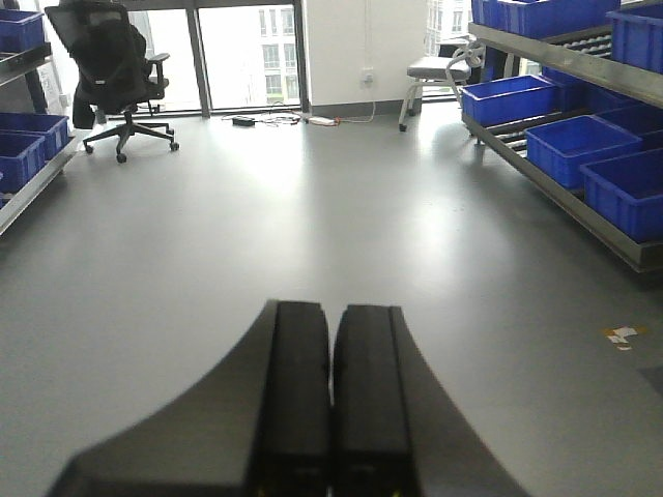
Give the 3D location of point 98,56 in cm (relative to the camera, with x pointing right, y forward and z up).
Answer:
(-133.4, 320.4, 105.4)

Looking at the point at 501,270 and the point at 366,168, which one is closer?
the point at 501,270

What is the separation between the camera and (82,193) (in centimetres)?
290.4

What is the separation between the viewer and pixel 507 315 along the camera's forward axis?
1711mm

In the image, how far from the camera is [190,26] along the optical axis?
13.176ft

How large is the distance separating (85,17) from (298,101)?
1.707 m

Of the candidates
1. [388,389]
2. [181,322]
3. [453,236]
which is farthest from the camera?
[453,236]

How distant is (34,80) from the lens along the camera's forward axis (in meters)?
2.996

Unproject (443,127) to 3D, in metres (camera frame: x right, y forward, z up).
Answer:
(0.913, 3.641, 0.701)

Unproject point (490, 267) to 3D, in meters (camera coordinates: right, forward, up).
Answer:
(0.675, 1.978, -0.158)

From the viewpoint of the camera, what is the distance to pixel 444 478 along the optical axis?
66 mm

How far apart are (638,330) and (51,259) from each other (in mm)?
2228

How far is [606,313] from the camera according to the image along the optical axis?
1.692 m

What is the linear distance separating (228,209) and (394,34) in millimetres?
2121

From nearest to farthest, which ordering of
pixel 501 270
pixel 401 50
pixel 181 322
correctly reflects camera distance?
pixel 181 322 < pixel 501 270 < pixel 401 50

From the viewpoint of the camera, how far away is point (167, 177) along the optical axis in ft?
10.042

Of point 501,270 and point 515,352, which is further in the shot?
point 501,270

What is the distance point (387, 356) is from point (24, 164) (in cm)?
265.4

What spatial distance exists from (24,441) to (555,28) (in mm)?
2505

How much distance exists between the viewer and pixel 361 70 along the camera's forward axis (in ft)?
13.005

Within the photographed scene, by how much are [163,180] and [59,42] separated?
4.221 feet

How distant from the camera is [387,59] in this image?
3.927 m

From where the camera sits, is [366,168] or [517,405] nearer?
[517,405]
